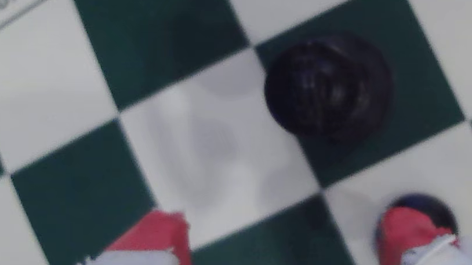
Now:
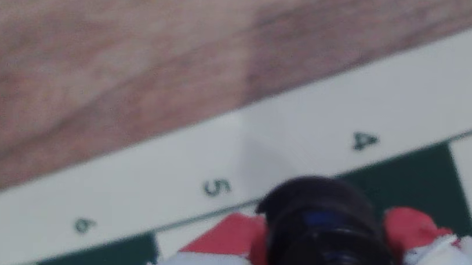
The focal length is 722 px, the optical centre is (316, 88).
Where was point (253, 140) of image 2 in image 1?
out of view
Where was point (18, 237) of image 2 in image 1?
out of view
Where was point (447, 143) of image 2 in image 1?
out of view
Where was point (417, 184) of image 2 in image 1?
out of view
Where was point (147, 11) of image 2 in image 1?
out of view
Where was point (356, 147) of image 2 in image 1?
out of view
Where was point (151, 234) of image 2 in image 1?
out of view
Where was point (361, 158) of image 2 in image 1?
out of view
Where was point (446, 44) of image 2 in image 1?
out of view
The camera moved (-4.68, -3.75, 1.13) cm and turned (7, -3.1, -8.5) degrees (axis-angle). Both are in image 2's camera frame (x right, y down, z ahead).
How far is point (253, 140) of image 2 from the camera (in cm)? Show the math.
Match in image 1: out of view, so can't triangulate
Estimated depth ≈ 17.2 cm
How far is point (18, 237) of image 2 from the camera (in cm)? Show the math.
Match in image 1: out of view, so can't triangulate
Estimated depth ≈ 17.6 cm
